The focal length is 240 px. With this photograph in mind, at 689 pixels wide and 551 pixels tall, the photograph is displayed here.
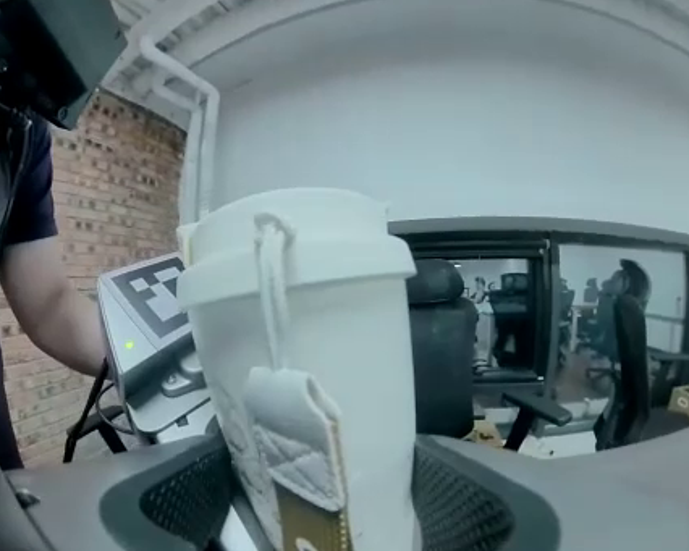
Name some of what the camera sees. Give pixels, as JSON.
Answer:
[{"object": "tan tag", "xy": [317, 548]}, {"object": "cup", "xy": [366, 369]}]

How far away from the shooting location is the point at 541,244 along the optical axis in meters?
1.180

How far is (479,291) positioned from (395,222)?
25.72 inches

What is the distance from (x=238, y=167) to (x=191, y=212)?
44.3 cm

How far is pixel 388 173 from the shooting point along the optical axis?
46.45 inches

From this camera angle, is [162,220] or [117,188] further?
[162,220]

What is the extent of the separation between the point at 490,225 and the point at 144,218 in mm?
1935

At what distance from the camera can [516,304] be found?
1.261m

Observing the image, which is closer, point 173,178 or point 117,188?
point 117,188

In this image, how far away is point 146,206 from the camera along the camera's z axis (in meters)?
1.216

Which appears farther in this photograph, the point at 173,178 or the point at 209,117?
the point at 173,178

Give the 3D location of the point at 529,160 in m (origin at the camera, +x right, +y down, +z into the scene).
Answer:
(0.903, -0.585, 1.016)

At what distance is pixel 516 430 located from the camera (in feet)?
1.920

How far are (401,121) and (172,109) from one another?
5.078 ft

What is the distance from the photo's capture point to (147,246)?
1216mm

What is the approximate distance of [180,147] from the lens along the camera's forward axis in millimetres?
1484

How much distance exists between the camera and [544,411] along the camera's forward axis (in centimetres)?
50.1

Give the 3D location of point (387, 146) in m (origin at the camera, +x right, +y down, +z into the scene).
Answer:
(0.221, -0.660, 1.189)
